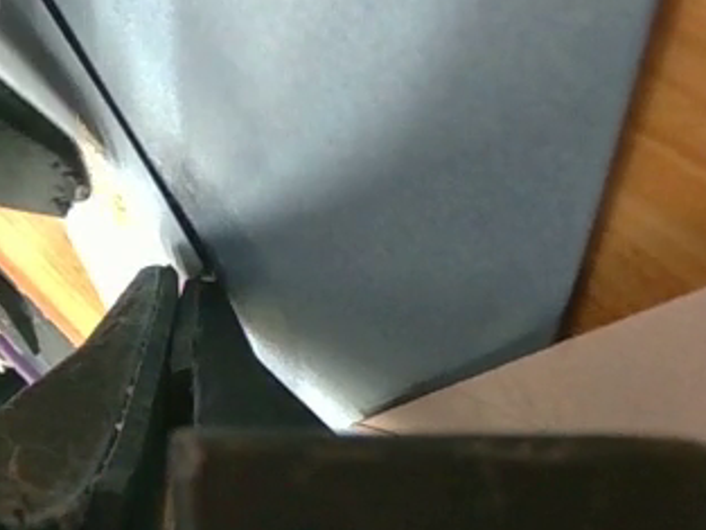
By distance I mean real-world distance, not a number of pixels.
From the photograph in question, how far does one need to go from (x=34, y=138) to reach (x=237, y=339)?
0.04 meters

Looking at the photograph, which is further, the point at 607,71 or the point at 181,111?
the point at 181,111

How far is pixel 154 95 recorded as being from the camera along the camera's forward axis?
0.11m

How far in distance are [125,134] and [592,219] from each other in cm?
7.9

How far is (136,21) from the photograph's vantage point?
9.6 cm

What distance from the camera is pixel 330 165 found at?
8.9 centimetres

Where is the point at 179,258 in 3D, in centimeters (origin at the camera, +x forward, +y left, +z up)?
(15.2, 2.8, 0.1)

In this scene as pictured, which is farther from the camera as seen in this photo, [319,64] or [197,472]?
[319,64]

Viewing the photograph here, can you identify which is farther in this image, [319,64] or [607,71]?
[319,64]

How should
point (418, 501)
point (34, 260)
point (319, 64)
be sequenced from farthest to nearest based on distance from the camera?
point (34, 260) → point (319, 64) → point (418, 501)

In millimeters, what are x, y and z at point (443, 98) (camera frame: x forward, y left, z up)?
(69, -6, 12)

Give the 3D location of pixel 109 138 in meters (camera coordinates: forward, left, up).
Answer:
(0.134, 0.035, 0.018)

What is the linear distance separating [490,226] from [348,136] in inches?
0.57

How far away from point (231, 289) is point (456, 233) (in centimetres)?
6.7

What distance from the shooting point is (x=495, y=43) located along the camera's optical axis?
2.37 inches

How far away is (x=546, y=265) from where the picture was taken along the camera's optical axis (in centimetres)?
7.6

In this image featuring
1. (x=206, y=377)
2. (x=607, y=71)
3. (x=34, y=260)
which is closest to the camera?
(x=607, y=71)

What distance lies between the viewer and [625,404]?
0.08 metres

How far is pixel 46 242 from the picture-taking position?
0.25 meters

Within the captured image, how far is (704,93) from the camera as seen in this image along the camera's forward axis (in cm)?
5.1

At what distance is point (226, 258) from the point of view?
134mm

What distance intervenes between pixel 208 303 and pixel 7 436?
0.150ft
